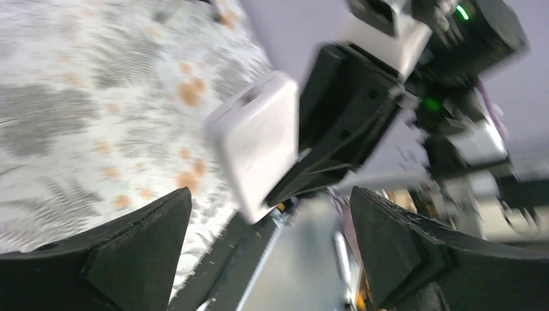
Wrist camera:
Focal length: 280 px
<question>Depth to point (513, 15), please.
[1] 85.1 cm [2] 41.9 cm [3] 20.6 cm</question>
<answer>3</answer>
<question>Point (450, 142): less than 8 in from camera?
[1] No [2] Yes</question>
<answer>1</answer>
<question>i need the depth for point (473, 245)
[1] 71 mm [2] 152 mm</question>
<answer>1</answer>
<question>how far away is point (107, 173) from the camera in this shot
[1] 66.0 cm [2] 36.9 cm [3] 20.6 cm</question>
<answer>2</answer>
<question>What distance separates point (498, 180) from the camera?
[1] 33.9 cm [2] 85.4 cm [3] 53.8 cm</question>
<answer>2</answer>
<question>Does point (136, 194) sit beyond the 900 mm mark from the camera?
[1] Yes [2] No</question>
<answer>2</answer>
